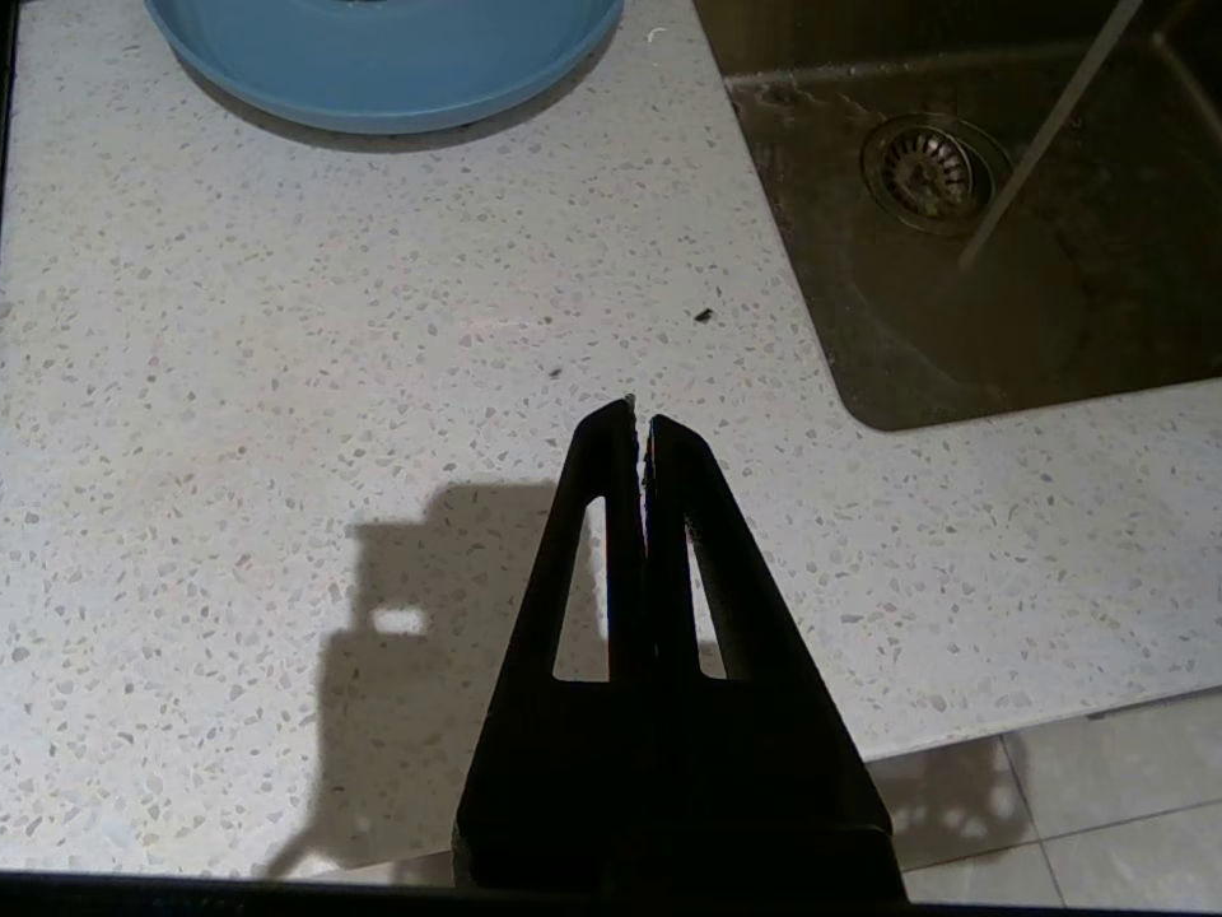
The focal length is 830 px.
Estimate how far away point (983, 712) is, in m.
0.237
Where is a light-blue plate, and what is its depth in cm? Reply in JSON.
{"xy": [386, 64], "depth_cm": 32.6}
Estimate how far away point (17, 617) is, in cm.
23.2
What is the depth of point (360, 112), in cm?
28.8
